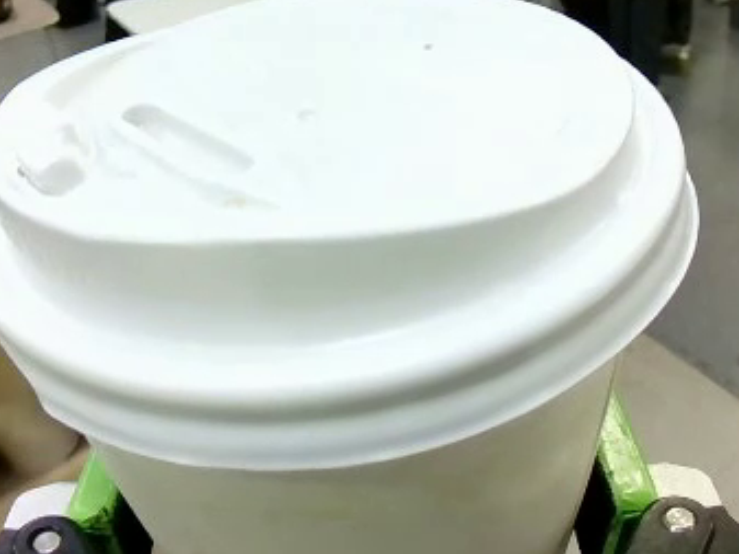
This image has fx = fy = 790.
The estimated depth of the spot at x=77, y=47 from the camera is 4.164 meters.
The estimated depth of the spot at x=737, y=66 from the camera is 3.589 meters.
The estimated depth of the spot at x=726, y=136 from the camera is 2.979 meters.
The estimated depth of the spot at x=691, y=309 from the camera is 2.167 meters.
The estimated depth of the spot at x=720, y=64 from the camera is 3.607 meters.
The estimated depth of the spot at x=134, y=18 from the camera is 1.775 meters.
